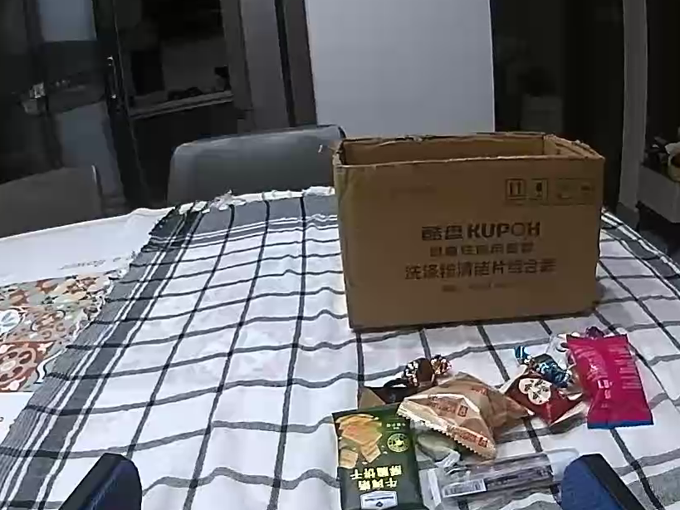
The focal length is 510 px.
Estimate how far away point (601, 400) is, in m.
0.32
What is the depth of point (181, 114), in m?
3.29
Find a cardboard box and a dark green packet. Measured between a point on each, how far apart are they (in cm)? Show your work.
Cardboard box: pixel (470, 226), depth: about 40.8 cm
Dark green packet: pixel (378, 451), depth: about 30.3 cm
Difference in the image plane: about 17.6 cm
Depth difference = 40.8 - 30.3 = 10.5 cm
Distance = sqrt(difference in the image plane^2 + depth difference^2) = sqrt(17.6^2 + 10.5^2) = 20.5 cm
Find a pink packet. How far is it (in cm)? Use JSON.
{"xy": [604, 361], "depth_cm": 33.6}
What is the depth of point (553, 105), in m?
3.42
